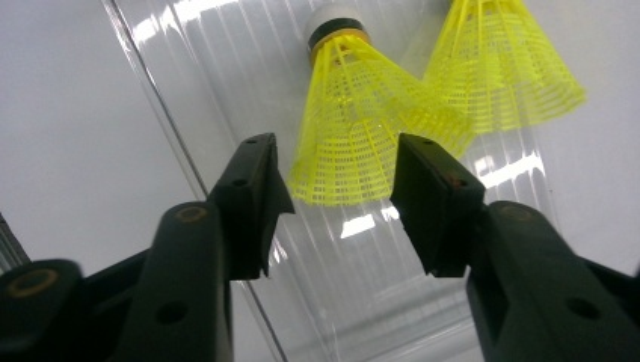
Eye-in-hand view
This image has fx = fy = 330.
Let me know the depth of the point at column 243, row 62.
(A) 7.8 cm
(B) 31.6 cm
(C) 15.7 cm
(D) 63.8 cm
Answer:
C
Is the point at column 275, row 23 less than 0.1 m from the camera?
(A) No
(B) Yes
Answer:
A
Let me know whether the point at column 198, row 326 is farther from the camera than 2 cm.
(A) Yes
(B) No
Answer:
A
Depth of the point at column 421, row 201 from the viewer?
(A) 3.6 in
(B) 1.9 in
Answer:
A
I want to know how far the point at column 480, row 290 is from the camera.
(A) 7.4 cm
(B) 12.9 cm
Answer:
A
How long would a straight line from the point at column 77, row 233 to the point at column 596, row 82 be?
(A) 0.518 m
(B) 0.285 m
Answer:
B
